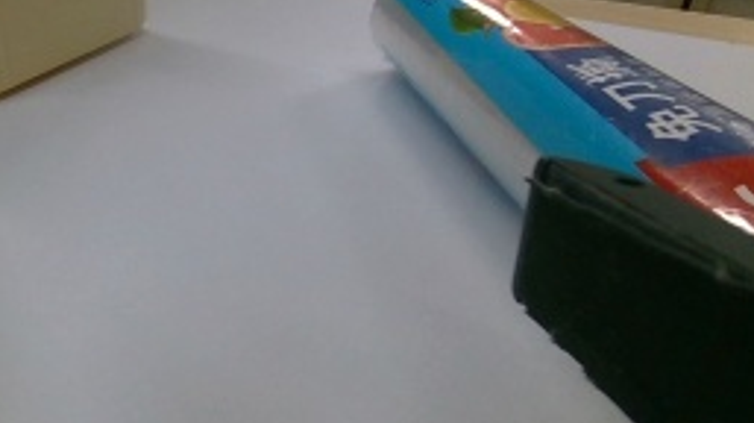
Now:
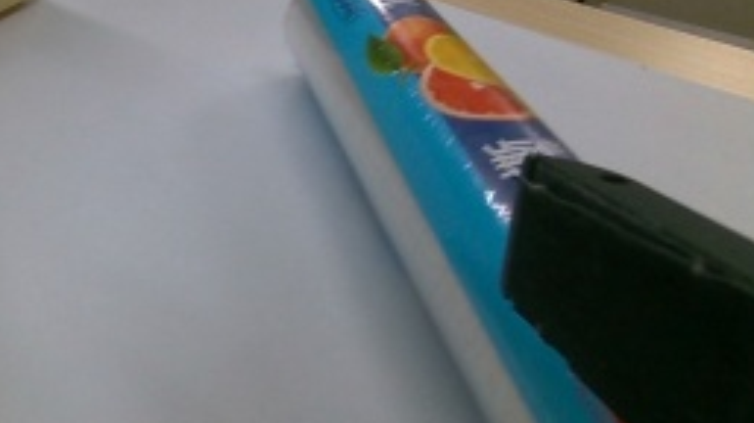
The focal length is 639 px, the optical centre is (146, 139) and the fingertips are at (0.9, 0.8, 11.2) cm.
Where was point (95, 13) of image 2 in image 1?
[194, 39]
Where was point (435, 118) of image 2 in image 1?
[526, 54]
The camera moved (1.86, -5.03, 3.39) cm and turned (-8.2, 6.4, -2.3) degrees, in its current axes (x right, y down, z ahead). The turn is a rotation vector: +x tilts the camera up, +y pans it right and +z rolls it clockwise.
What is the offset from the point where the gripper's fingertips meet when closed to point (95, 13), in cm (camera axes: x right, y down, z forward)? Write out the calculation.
Match in image 1: (194, 39)
Lens distortion: small
With the camera's turn undone = (194, 39) rotated by (8.2, -6.4, 2.3) degrees = (129, -57)
Shift in y = -57 − 13 = -70 px
Pixels from centre = -57 − 139 = -196 px
Depth = (focal length × move down − pixels from centre × move ahead) / shift = (639 × (-5.03) − (-196) × 3.39) / (-70) = (-3214.17 − (-664.44)) / (-70) = -2549.73 / (-70) = 36.4 cm
Right of the camera = (x − centre x) × depth / focal length = (95 − 146) × 36.4 / 639 = -2.9 cm
Down from the camera = (y − centre y) × depth / focal length = (13 − 139) × 36.4 / 639 = -7.2 cm
Offset = (right, down, depth) − fingertips = (-2.9, -7.2, 36.4) − (0.9, 0.8, 11.2) = (-3.8, -8.0, 25.2) cm
Would the fingertips close on that exact spot? no
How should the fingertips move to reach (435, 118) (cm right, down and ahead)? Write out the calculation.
Match in image 1: (526, 54)
Lens distortion: small
With the camera's turn undone = (526, 54) rotated by (8.2, -6.4, 2.3) degrees = (448, -20)
Shift in y = -20 − 118 = -138 px
Pixels from centre = -20 − 139 = -159 px
Depth = (focal length × move down − pixels from centre × move ahead) / shift = (639 × (-5.03) − (-159) × 3.39) / (-138) = (-3214.17 − (-539.01)) / (-138) = -2675.16 / (-138) = 19.4 cm
Right of the camera = (x − centre x) × depth / focal length = (435 − 146) × 19.4 / 639 = 8.8 cm
Down from the camera = (y − centre y) × depth / focal length = (118 − 139) × 19.4 / 639 = -0.6 cm
Offset = (right, down, depth) − fingertips = (8.8, -0.6, 19.4) − (0.9, 0.8, 11.2) = (7.9, -1.4, 8.2) cm
Would the fingertips close on that exact spot? no
